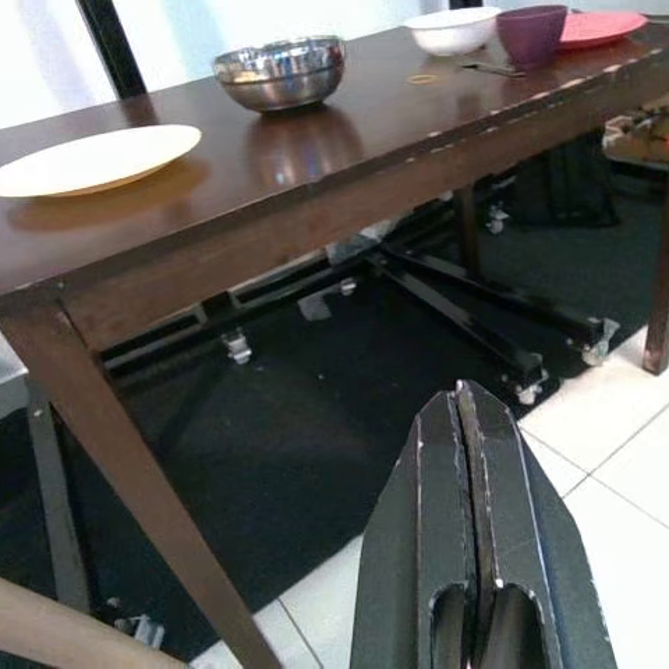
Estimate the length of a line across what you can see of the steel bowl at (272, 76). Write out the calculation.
Physical span ≈ 14.8 cm
Edges: (222, 85), (343, 65)
Apparent span = √((343 - 222)² + (85 - 65)²) = 123 px
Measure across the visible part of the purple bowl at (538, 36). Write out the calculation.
Physical span ≈ 7.3 cm
Edges: (502, 43), (560, 32)
Apparent span = √((560 - 502)² + (43 - 32)²) = 59 px
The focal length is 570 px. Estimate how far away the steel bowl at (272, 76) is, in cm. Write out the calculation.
Depth = focal length × physical span / apparent span = 570 × 14.8 / 123 = 68.6 cm
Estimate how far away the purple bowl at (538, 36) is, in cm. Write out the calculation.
Depth = focal length × physical span / apparent span = 570 × 7.3 / 59 = 70.5 cm
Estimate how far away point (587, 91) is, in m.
0.650
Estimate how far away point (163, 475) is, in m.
0.518
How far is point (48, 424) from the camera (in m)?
1.099
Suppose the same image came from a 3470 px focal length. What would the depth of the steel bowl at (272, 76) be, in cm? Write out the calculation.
Depth = focal length × physical span / apparent span = 3470 × 14.8 / 123 = 417.5 cm
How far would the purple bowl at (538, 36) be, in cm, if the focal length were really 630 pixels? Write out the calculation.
Depth = focal length × physical span / apparent span = 630 × 7.3 / 59 = 77.9 cm
